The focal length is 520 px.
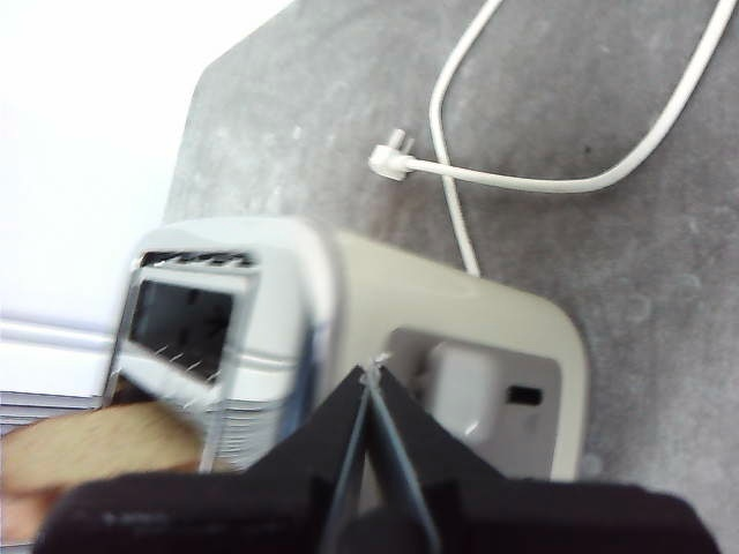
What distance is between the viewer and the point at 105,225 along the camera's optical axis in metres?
1.035

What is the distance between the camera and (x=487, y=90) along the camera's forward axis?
384mm

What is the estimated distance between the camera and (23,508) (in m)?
0.180

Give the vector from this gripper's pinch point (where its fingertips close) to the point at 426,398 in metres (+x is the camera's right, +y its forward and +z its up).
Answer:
(0.017, 0.050, -0.018)

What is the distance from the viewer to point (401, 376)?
178mm

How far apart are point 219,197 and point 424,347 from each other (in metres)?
0.651

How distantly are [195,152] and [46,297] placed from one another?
0.453 meters

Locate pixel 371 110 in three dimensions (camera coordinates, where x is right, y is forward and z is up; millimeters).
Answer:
(-7, 499, 158)

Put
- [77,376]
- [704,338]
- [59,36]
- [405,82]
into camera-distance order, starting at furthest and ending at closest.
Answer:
[77,376] → [59,36] → [405,82] → [704,338]

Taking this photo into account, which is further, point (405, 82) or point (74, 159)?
point (74, 159)

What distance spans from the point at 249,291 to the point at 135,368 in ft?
0.397

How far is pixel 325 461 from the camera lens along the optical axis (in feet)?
0.274

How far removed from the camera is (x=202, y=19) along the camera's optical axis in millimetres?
930

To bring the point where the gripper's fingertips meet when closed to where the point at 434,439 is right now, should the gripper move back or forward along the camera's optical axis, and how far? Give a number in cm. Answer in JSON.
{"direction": "back", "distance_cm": 4.1}

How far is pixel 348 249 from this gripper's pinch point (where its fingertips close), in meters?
0.063

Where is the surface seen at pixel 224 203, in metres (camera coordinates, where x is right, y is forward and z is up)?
(-0.223, 0.753, 0.103)

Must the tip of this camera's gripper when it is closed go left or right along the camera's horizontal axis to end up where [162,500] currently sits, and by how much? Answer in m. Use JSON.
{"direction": "left", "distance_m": 0.022}

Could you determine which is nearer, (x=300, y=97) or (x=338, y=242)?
(x=338, y=242)

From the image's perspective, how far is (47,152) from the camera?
36.98 inches

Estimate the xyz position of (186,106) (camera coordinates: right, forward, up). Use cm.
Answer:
(-36.7, 99.9, 32.2)

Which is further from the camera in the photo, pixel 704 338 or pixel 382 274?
pixel 704 338

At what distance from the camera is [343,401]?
4.18 inches

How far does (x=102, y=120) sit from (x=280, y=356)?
3.158 feet

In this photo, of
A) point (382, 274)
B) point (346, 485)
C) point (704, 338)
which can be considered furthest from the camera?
point (704, 338)

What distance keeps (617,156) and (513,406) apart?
0.163 metres

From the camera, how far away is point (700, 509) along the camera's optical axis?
0.228 m

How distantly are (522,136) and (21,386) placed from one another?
1195 millimetres
